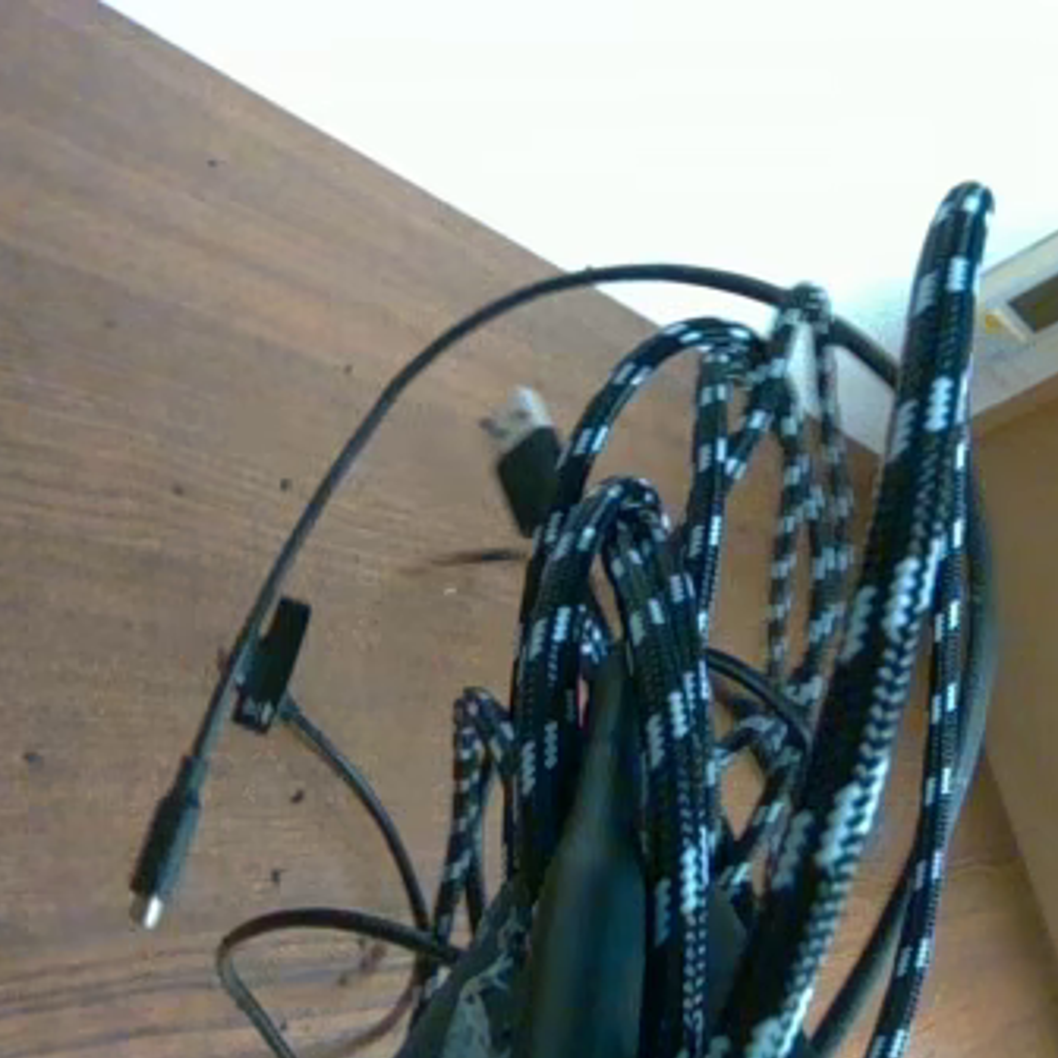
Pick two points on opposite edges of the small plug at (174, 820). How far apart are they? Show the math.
True span: about 5.1 cm
Edge pixels: (140, 923), (195, 758)
Span in the image = sqrt((195 - 140)^2 + (923 - 758)^2) = 174 px
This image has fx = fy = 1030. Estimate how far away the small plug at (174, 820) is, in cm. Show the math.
Distance = focal length * true span / span in the image = 1030 * 5.1 / 174 = 30.2 cm
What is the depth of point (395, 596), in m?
0.426
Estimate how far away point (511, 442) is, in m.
0.535
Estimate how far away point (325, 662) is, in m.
0.384
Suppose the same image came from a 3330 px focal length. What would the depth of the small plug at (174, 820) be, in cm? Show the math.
Distance = focal length * true span / span in the image = 3330 * 5.1 / 174 = 97.6 cm
